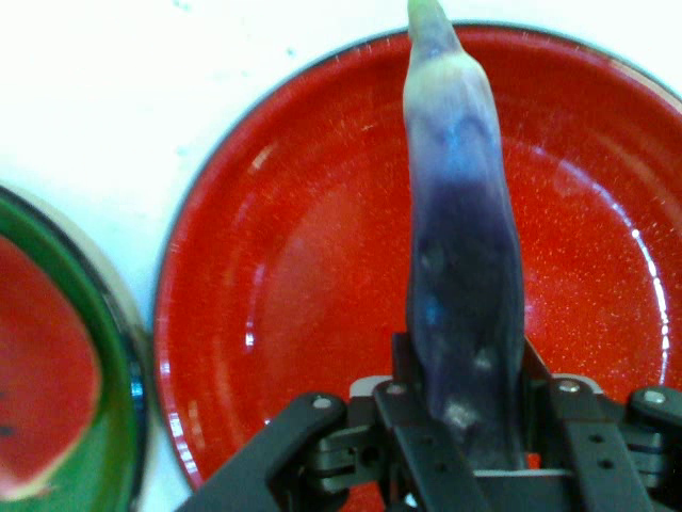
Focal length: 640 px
Operator: Taking 20 cm as the threshold, is pixel <159, 79> beyond it from the camera? Write 1 for yes and 0 for no.
Robot: 1
Operator: Do you think pixel <371, 29> or pixel <556, 489> is closer to the camera?
Robot: pixel <556, 489>
Operator: Okay, pixel <47, 69> versus pixel <614, 84>: which one's closer to the camera?
Robot: pixel <614, 84>
